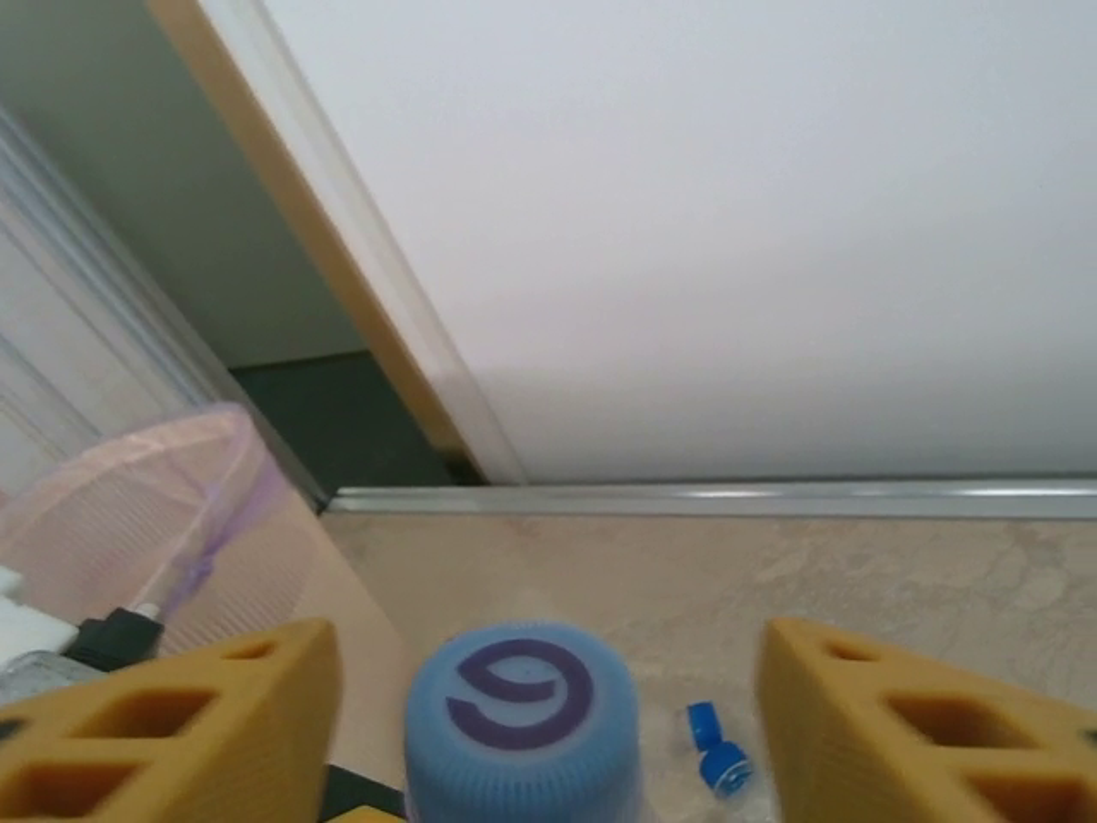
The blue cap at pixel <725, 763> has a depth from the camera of 43.3 cm.
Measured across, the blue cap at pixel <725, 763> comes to 3.1 cm.
